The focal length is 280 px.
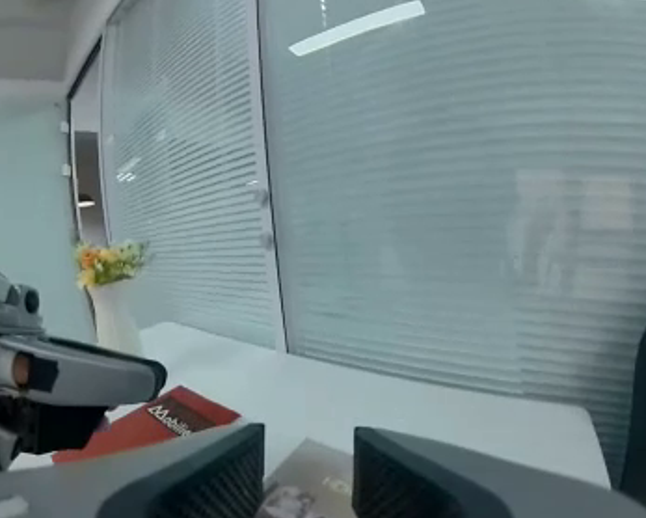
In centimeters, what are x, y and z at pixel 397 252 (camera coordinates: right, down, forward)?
(13.3, -1.3, 49.7)

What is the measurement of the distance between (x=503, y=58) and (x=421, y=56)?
5.22 inches

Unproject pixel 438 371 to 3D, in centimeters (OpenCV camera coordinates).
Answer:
(21.6, 20.5, 47.6)

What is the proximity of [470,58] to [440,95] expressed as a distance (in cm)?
8.0

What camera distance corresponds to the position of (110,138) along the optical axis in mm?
1079

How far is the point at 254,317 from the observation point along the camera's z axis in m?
0.710

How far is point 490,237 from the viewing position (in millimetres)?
410

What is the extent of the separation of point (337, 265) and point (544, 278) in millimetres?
365

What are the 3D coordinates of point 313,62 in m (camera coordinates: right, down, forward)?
(-0.015, -0.404, 0.523)

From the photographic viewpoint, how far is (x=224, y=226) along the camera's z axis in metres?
0.722

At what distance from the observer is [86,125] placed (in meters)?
1.764

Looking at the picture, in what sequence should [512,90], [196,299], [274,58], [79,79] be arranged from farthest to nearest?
[79,79]
[196,299]
[274,58]
[512,90]

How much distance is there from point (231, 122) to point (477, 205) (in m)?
0.589

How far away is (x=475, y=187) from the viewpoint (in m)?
0.412

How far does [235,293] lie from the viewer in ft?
2.414

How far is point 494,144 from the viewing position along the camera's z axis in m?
0.387

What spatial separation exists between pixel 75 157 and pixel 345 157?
2328 millimetres

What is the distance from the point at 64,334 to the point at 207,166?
1.955m

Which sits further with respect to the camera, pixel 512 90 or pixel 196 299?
pixel 196 299

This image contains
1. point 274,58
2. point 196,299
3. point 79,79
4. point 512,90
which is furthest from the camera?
point 79,79

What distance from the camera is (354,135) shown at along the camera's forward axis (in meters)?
0.508

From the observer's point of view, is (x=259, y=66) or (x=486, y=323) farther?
(x=259, y=66)
